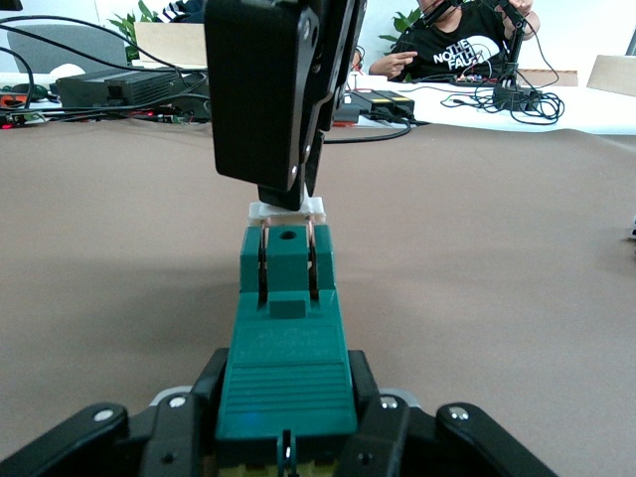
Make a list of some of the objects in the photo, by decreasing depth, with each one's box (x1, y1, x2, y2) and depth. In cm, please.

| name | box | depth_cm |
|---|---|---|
| black power adapter | [493, 84, 541, 111] | 77.7 |
| black power adapter | [350, 90, 414, 120] | 66.5 |

